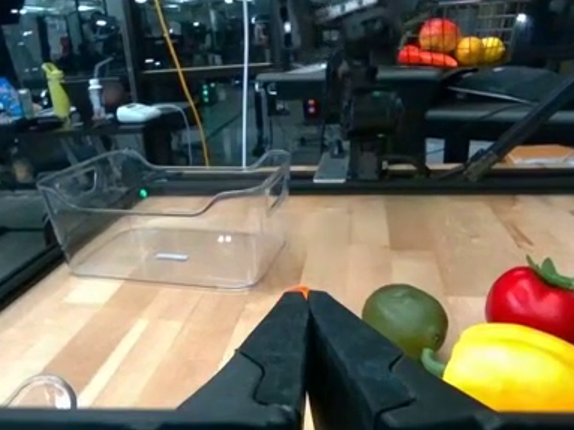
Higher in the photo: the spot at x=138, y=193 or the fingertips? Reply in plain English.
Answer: The spot at x=138, y=193 is higher in the photo.
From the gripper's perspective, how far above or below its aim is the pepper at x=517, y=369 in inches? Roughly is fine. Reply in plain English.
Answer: The vertical component of the pepper at x=517, y=369's offset from the gripper axis, in the wrist image, is 4 inches down.
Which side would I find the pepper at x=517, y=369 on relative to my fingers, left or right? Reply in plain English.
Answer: Measured against the claw, the pepper at x=517, y=369 lies right.
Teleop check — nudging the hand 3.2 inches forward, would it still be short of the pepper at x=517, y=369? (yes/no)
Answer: yes
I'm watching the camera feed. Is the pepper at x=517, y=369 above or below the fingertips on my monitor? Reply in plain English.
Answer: The pepper at x=517, y=369 appears below the fingertips in the photo.
